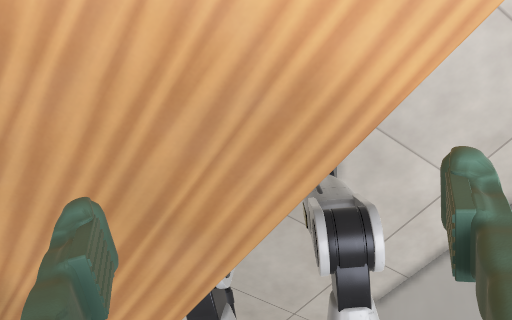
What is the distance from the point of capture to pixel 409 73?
220 mm

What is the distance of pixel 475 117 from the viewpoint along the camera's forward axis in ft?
3.530

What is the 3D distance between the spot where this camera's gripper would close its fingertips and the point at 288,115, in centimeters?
7.2

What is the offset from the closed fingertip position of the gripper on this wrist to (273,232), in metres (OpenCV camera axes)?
(0.044, 0.188, 1.125)

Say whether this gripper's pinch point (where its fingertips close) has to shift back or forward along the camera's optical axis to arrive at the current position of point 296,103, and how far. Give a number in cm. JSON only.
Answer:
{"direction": "forward", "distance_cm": 5.3}

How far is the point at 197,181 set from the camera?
25.9cm

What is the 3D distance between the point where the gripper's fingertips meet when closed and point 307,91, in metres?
0.075

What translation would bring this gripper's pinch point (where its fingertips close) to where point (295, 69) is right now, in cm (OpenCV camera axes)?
(1.3, -6.2, 4.2)

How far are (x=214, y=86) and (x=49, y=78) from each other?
0.259 ft

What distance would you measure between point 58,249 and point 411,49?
17.1 centimetres

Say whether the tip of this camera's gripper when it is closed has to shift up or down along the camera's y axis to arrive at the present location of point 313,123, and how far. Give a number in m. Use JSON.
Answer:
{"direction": "up", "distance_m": 0.038}

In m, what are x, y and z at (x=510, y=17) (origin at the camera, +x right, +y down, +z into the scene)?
(0.520, -0.291, 0.932)

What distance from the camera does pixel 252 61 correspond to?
8.47 inches

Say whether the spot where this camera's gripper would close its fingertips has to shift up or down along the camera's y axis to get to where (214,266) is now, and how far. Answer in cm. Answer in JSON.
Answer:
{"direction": "down", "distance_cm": 5.2}

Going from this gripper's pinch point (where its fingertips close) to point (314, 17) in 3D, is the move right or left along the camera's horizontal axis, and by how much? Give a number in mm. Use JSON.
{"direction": "right", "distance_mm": 20}

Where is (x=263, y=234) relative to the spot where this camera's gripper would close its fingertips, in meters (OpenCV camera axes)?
(-0.001, 0.028, 0.109)

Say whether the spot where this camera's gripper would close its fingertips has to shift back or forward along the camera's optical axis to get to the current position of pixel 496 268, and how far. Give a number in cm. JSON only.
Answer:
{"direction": "back", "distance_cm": 6.7}

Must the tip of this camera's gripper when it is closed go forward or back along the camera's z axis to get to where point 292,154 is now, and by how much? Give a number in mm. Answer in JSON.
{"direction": "forward", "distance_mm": 72}

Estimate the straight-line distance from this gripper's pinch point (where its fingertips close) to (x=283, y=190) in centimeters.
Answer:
8.8

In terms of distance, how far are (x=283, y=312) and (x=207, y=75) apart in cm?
142.7
